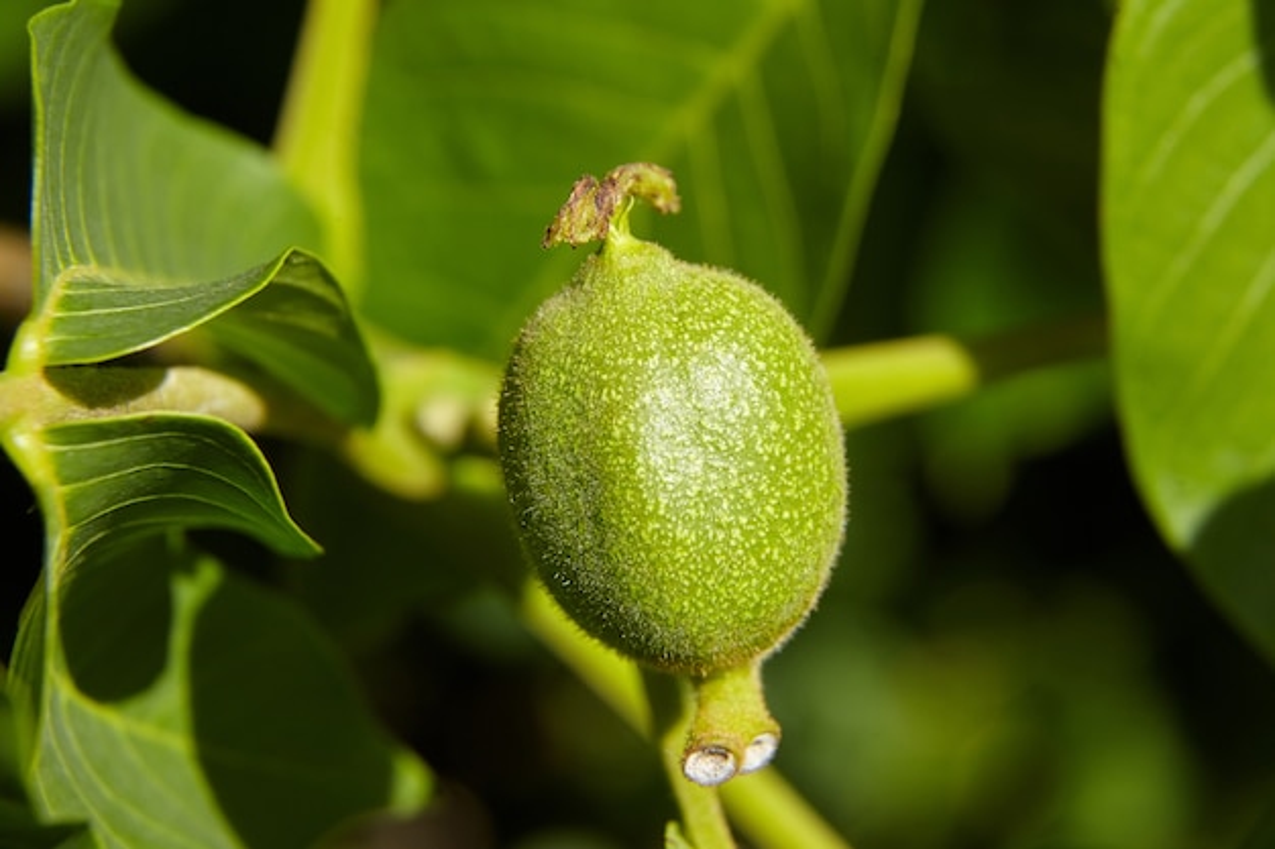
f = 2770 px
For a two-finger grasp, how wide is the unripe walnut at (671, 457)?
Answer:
Probably around 2.3 cm.
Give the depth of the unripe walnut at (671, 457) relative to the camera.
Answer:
Approximately 19.2 cm.
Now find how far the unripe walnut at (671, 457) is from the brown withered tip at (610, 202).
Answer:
Approximately 2.0 cm.
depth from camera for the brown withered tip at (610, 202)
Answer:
Around 19.9 cm.
